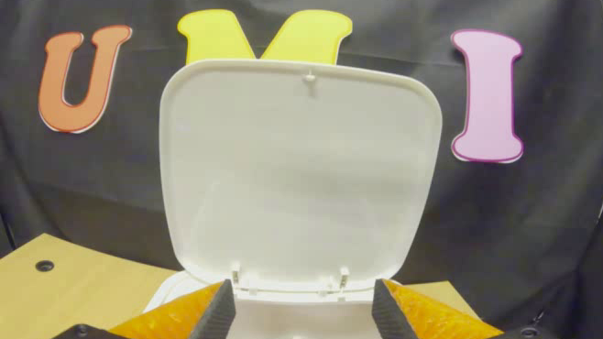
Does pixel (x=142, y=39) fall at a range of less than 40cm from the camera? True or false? False.
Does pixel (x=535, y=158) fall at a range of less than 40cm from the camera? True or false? False.
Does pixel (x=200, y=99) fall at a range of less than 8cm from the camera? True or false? False.
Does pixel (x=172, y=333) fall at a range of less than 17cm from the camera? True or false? True.
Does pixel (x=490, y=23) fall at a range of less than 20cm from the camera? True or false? False.
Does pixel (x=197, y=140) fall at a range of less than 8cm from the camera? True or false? False.
